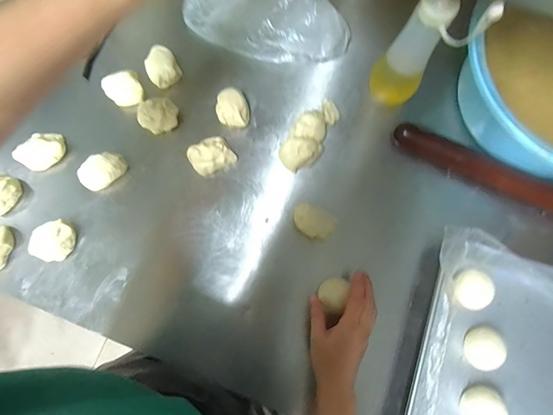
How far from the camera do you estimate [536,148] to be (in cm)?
41.2

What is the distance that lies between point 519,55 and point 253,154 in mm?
434

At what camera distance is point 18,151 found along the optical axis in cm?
54.9

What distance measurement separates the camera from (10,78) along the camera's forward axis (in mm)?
257

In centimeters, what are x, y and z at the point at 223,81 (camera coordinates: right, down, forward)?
(-9.9, -23.4, 61.5)

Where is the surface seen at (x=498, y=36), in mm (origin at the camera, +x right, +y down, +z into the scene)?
(333, -257, 497)

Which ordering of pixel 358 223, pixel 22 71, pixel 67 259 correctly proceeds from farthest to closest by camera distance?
pixel 358 223, pixel 67 259, pixel 22 71

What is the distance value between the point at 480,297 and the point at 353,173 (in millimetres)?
406

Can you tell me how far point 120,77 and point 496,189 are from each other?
0.662 metres

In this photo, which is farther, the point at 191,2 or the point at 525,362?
the point at 191,2

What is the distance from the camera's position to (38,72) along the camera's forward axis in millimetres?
271

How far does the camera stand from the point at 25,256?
1.753 ft

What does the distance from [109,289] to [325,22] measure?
54.8 cm

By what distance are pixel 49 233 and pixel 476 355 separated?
669 mm

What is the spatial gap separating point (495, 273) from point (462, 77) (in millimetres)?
330

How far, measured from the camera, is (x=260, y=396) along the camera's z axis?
0.806 m

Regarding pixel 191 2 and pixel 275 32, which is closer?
pixel 275 32

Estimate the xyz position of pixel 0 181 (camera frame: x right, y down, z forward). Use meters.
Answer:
(-0.445, -0.042, 0.532)

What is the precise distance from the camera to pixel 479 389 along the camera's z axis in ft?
1.563

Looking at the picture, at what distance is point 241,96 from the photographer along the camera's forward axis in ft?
1.840

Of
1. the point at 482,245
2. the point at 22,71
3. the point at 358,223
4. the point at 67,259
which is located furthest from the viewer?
the point at 358,223

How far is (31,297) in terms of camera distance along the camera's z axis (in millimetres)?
527

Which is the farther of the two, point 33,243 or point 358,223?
point 358,223
